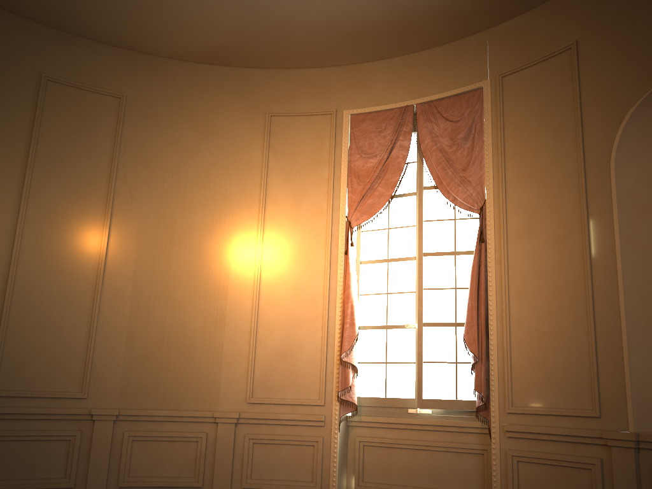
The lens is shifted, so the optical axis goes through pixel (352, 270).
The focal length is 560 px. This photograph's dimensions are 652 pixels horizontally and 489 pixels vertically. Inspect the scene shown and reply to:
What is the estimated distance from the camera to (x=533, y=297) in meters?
4.26

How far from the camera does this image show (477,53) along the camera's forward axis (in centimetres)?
501

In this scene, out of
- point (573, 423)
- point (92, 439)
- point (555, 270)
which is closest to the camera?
point (573, 423)

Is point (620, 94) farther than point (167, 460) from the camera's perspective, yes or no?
No

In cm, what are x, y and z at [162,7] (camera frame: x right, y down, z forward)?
(-163, -226, 486)

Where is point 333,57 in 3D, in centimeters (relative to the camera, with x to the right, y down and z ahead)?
(-18, -207, 549)

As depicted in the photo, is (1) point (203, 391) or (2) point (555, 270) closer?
(2) point (555, 270)

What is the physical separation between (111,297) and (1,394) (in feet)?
3.65

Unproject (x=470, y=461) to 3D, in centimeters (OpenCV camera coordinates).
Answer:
(96, 154, 456)

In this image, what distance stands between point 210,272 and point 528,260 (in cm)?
281

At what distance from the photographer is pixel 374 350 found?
16.9 ft

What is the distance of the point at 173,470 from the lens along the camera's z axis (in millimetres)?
4832

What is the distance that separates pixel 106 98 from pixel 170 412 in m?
2.96

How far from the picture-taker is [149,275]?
16.8 ft

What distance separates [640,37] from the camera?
392cm

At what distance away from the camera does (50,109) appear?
5040 millimetres

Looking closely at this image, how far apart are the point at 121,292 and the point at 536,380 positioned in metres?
3.56

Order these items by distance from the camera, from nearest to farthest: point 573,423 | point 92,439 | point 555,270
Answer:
1. point 573,423
2. point 555,270
3. point 92,439

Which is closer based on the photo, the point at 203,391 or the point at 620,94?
the point at 620,94

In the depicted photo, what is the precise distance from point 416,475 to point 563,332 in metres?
1.74

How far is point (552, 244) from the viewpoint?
4.22m

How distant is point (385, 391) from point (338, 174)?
207 cm

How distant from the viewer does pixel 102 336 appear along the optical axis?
4897 mm
